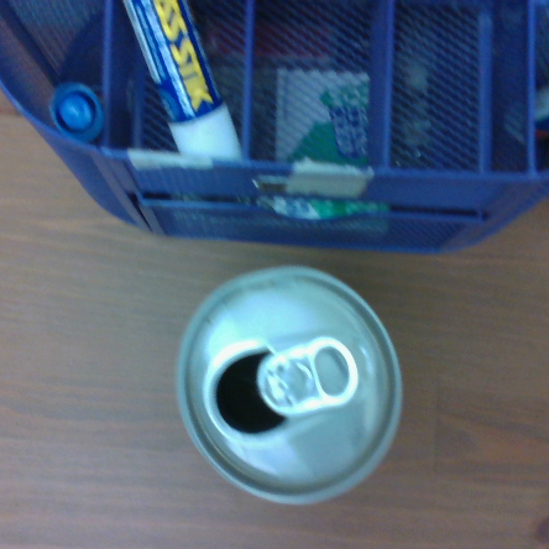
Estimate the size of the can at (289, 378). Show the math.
Actual size ~ 5.8 cm
Endpoints: (289, 267), (289, 502)
Apparent size = 502 - 267 = 235 px
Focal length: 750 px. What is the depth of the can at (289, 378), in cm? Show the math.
Distance = focal length * actual size / apparent size = 750 * 5.8 / 235 = 18.5 cm
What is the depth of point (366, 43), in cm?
30.3
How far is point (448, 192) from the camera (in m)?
0.25
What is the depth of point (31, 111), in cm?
23.5
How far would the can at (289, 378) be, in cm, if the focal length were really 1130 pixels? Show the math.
Distance = focal length * actual size / apparent size = 1130 * 5.8 / 235 = 27.9 cm
